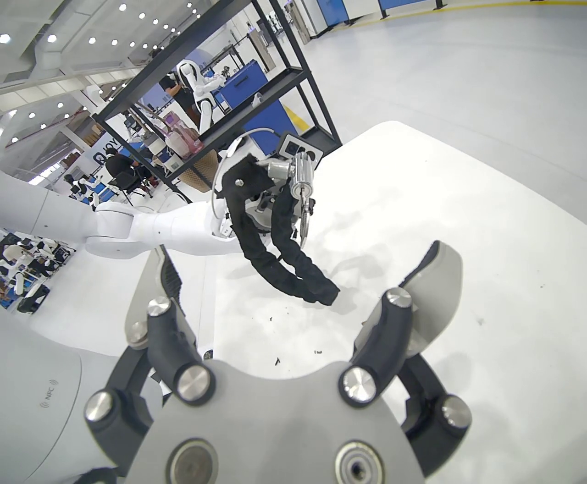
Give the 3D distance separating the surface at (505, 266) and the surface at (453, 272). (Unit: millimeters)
About 275 mm.

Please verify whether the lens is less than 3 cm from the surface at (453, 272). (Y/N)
N.

